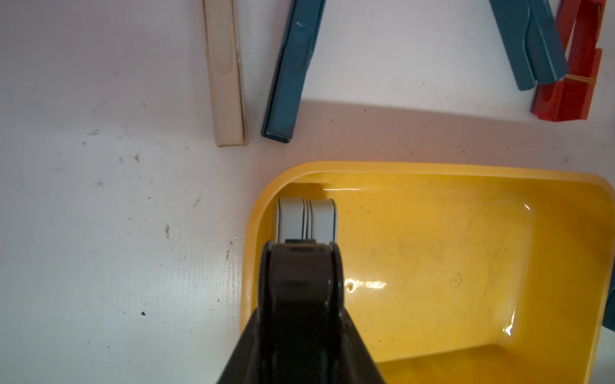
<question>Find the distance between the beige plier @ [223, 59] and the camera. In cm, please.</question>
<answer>16.8 cm</answer>
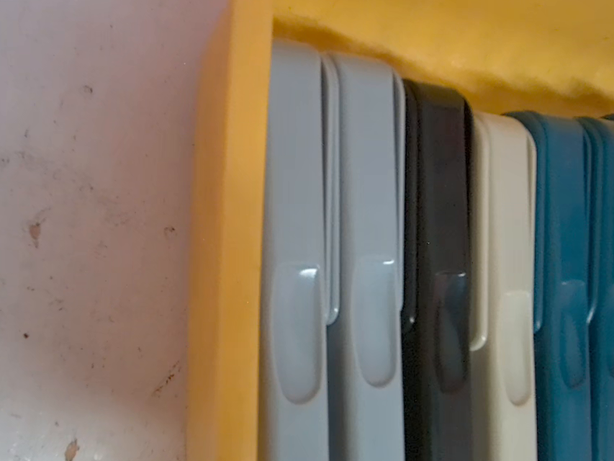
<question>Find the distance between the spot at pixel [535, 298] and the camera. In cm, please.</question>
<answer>19.3 cm</answer>
